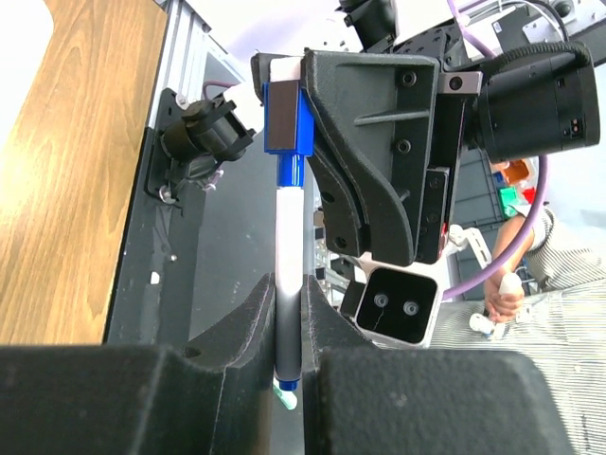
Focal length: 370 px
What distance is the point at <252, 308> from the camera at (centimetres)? Around 10.2 centimetres
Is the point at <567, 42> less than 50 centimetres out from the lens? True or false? True
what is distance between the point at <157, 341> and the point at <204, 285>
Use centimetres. Around 11.9 centimetres
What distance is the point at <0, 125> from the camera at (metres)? Around 0.191 metres
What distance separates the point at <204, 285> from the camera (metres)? Around 0.594 metres
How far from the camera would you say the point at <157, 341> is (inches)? Around 19.7 inches
